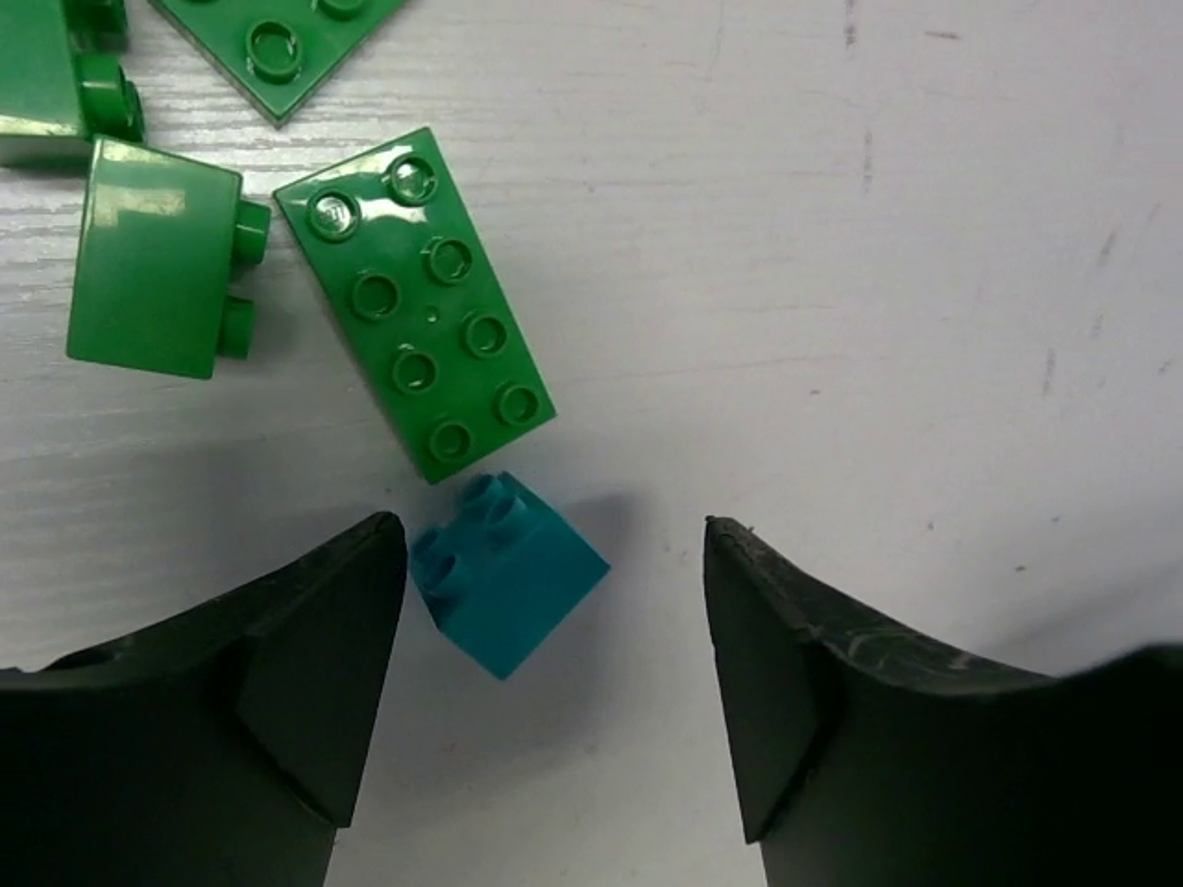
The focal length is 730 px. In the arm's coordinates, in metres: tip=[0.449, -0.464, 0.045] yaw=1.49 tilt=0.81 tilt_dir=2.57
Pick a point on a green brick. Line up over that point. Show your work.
Green brick: pixel (278, 47)
Going straight down, the gripper lands at: (551, 531)
Offset right in the picture ≈ -0.046 m
Offset up in the picture ≈ 0.089 m
Picture right, in the arm's axes = (cos(yaw), sin(yaw)) = (cos(1.49), sin(1.49)) = (0.081, 0.997)
Picture up, in the arm's axes = (-sin(yaw), cos(yaw)) = (-0.997, 0.081)
Move = offset right × picture right + offset up × picture up = -0.046 × (0.081, 0.997) + 0.089 × (-0.997, 0.081) = (-0.092, -0.039) m
Target = tip + move = (0.449, -0.464) + (-0.092, -0.039) = (0.357, -0.503) m
Length of the move = √((-0.092)² + (-0.039)²) = 0.100 m
Lined up already (within 0.02 m)? 0.100 ≥ 0.02, so no
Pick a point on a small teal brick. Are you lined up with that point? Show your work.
Small teal brick: pixel (503, 573)
Going straight down, the gripper lands at: (551, 531)
Offset right in the picture ≈ -0.014 m
Offset up in the picture ≈ -0.005 m
Picture right, in the arm's axes = (cos(yaw), sin(yaw)) = (cos(1.49), sin(1.49)) = (0.081, 0.997)
Picture up, in the arm's axes = (-sin(yaw), cos(yaw)) = (-0.997, 0.081)
Move = offset right × picture right + offset up × picture up = -0.014 × (0.081, 0.997) + (-0.005) × (-0.997, 0.081) = (0.004, -0.014) m
Target = tip + move = (0.449, -0.464) + (0.004, -0.014) = (0.453, -0.478) m
Length of the move = √(0.004² + (-0.014)²) = 0.015 m
Lined up (within 0.02 m)? 0.015 < 0.02, so yes
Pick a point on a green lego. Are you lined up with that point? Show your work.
Green lego: pixel (379, 220)
Going straight down, the gripper lands at: (551, 531)
Offset right in the picture ≈ -0.030 m
Offset up in the picture ≈ 0.061 m
Picture right, in the arm's axes = (cos(yaw), sin(yaw)) = (cos(1.49), sin(1.49)) = (0.081, 0.997)
Picture up, in the arm's axes = (-sin(yaw), cos(yaw)) = (-0.997, 0.081)
Move = offset right × picture right + offset up × picture up = -0.030 × (0.081, 0.997) + 0.061 × (-0.997, 0.081) = (-0.063, -0.025) m
Target = tip + move = (0.449, -0.464) + (-0.063, -0.025) = (0.386, -0.489) m
Length of the move = √((-0.063)² + (-0.025)²) = 0.068 m
Lined up (within 0.02 m)? 0.068 ≥ 0.02, so no
